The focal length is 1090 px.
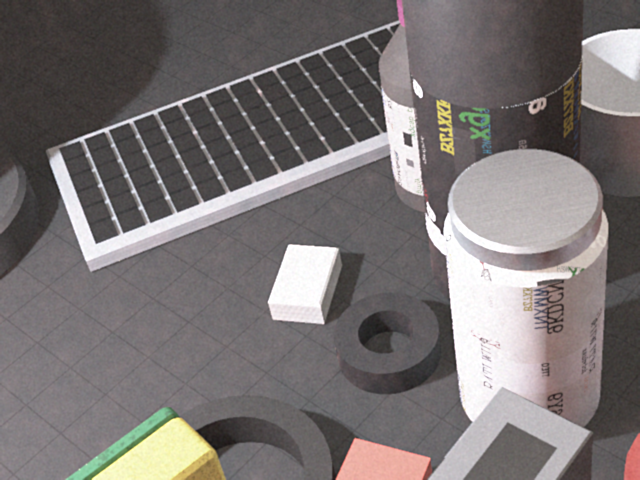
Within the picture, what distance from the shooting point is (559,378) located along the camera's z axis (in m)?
0.525

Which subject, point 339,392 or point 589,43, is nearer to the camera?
point 339,392

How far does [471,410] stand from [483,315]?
8.8 cm

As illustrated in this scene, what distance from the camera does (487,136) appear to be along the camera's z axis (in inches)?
21.22

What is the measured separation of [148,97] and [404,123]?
0.264 meters

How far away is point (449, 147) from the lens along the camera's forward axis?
1.822 ft

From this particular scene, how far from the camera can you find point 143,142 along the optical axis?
77.6 centimetres

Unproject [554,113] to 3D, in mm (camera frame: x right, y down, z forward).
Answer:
(116, -63, 537)

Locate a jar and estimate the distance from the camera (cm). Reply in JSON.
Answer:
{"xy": [528, 281], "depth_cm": 47.7}

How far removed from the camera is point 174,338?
661 millimetres

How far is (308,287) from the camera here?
64.9cm

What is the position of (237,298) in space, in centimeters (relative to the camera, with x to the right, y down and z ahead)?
(-5.1, 3.6, 67.7)

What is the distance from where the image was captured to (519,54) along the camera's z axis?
19.86 inches

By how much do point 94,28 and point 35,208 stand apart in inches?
9.39

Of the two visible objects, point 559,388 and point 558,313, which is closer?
point 558,313

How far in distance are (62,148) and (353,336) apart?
29.3 centimetres

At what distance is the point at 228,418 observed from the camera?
58.2 centimetres

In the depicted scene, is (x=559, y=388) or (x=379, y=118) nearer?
(x=559, y=388)
